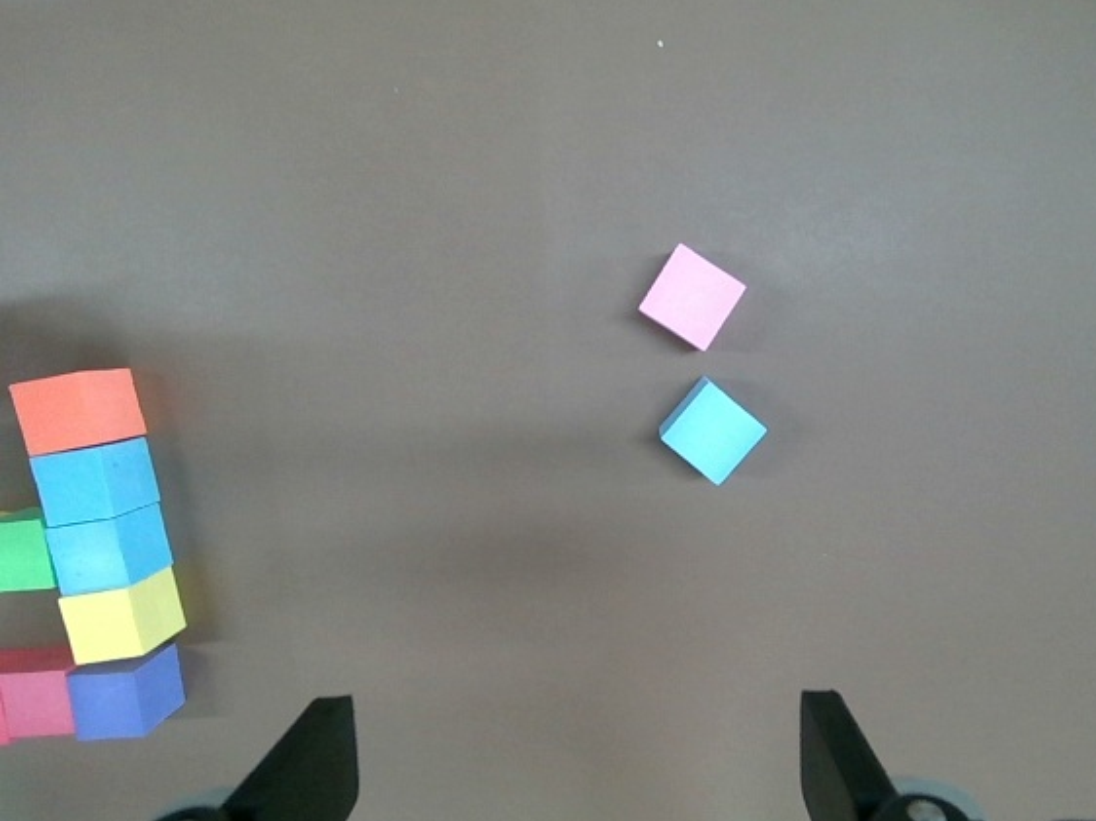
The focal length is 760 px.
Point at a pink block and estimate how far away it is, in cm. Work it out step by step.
Pixel: (691, 297)
Opposite edges: (659, 277), (725, 319)
Size in the image = sqrt((725 - 659)**2 + (319 - 277)**2) = 78 px
Actual size ~ 6.0 cm
Distance = focal length * actual size / size in the image = 760 * 6.0 / 78 = 58.5 cm
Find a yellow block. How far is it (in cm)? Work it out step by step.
Pixel: (123, 623)
Opposite edges: (116, 590), (135, 656)
Size in the image = sqrt((135 - 116)**2 + (656 - 590)**2) = 69 px
Actual size ~ 5.8 cm
Distance = focal length * actual size / size in the image = 760 * 5.8 / 69 = 63.9 cm
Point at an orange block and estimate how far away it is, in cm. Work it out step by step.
Pixel: (84, 408)
Opposite edges: (71, 373), (85, 447)
Size in the image = sqrt((85 - 71)**2 + (447 - 373)**2) = 75 px
Actual size ~ 6.1 cm
Distance = focal length * actual size / size in the image = 760 * 6.1 / 75 = 61.8 cm
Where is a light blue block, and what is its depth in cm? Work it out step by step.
Pixel: (102, 554)
Opposite edges: (103, 521), (118, 588)
Size in the image = sqrt((118 - 103)**2 + (588 - 521)**2) = 69 px
Actual size ~ 5.7 cm
Distance = focal length * actual size / size in the image = 760 * 5.7 / 69 = 62.8 cm
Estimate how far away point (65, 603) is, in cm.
62.5
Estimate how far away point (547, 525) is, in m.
0.67
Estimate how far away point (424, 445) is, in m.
0.66
